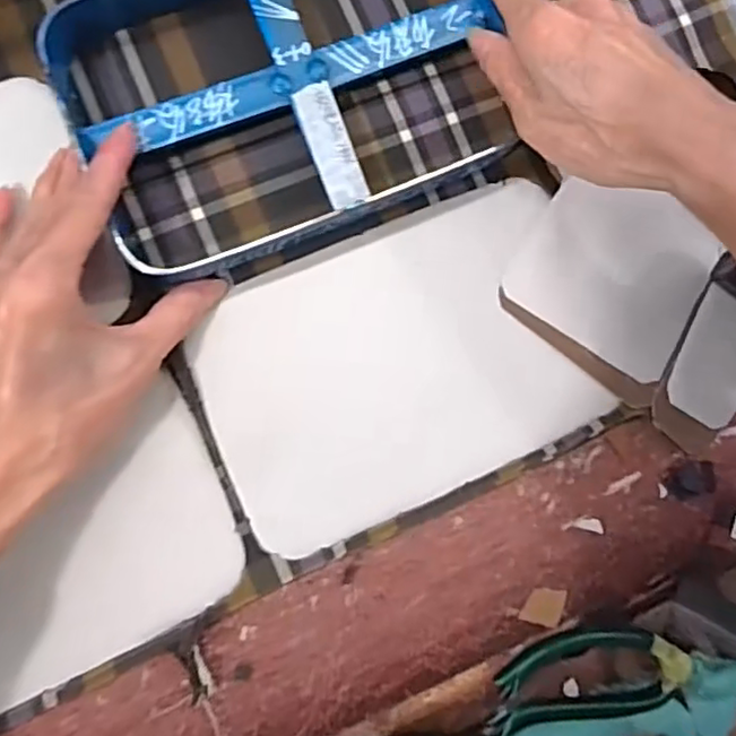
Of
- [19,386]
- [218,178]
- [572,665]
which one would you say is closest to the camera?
[19,386]

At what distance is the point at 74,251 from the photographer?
0.905 ft

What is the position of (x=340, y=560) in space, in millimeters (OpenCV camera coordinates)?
(-12, 88, 347)

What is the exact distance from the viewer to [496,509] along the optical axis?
35.3 cm

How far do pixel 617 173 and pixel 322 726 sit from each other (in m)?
0.279

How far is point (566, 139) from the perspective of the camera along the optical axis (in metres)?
0.281

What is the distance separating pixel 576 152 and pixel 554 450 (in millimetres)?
147

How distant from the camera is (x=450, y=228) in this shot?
13.63 inches

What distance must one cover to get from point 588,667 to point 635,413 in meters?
0.133

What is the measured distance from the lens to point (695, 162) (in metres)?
0.254

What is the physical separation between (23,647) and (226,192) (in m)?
0.223

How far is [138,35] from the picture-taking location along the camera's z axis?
1.107 feet

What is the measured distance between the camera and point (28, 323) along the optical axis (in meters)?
0.267

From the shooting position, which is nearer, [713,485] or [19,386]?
[19,386]

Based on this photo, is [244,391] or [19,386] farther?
[244,391]

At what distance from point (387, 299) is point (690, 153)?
0.513 ft

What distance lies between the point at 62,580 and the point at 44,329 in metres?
0.129

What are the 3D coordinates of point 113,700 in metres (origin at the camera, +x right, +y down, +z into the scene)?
(-0.112, 0.144, 0.341)

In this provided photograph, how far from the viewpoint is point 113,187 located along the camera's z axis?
0.291 metres

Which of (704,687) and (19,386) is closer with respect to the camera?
(19,386)

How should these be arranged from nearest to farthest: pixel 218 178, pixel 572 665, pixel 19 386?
pixel 19 386, pixel 218 178, pixel 572 665

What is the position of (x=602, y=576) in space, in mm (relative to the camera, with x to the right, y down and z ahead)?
(116, 100, 356)

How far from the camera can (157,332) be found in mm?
309
